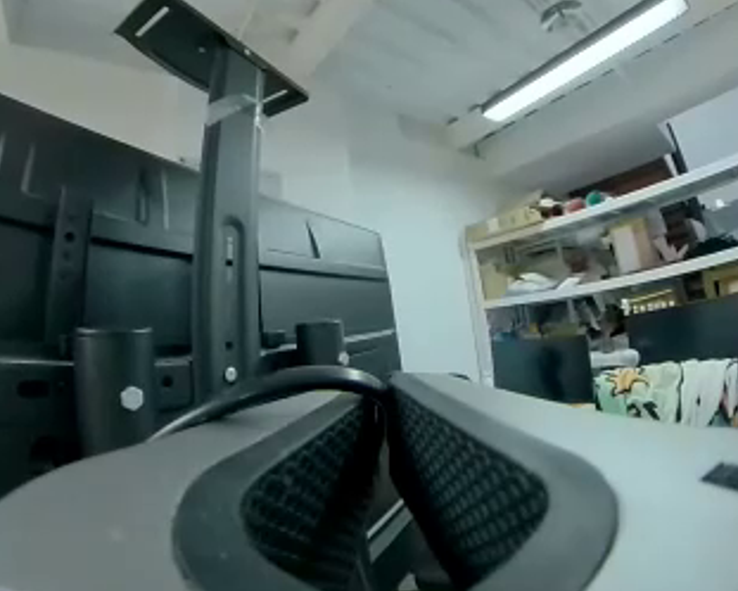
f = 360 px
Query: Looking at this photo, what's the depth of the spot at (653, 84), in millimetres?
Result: Roughly 1891 mm from the viewpoint.
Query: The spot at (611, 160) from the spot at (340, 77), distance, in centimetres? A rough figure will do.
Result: Close to 280 cm.
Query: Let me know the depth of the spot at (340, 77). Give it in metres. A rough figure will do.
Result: It's 2.02 m away.
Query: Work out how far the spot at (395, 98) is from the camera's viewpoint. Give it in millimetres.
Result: The spot at (395, 98) sits about 2342 mm away.
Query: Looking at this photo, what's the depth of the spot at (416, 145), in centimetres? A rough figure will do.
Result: Close to 259 cm.
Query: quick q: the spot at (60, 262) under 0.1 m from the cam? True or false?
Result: False
